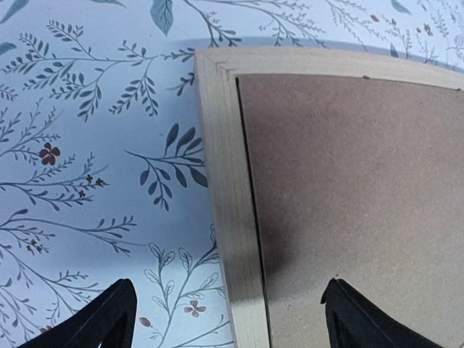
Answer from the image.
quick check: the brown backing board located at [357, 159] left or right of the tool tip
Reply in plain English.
Right, I think.

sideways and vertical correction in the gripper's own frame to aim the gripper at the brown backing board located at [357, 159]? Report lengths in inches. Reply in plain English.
It's 2.7 inches right and 1.6 inches up.

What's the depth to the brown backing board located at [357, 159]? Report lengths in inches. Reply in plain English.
It's about 4.8 inches away.

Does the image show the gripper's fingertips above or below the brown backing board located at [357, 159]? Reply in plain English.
In the image, the gripper's fingertips are below the brown backing board located at [357, 159].

